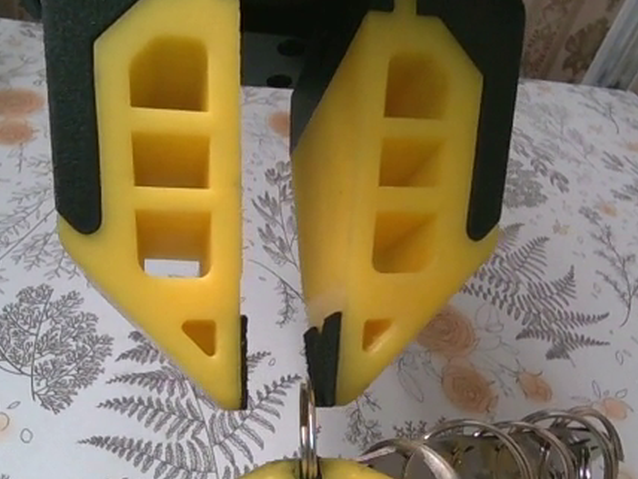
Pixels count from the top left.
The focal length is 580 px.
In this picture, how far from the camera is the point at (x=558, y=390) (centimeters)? 30.8
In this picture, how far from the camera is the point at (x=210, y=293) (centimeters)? 8.6
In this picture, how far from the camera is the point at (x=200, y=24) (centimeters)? 8.1
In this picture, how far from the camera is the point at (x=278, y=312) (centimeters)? 30.9
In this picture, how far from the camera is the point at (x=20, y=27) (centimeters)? 49.9
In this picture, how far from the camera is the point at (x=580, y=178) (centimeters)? 49.8
